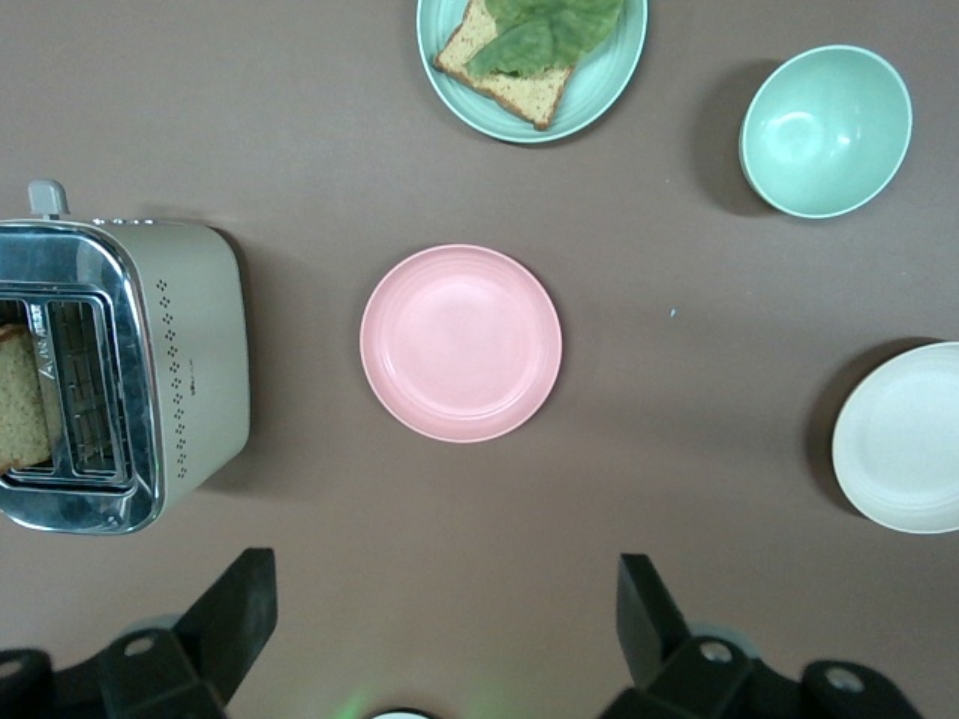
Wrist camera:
Query: distance gripper fingertips→the pink plate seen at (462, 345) in cm? Answer in a sentence.
Result: Measured from the fingertips, the pink plate is 43.4 centimeters away.
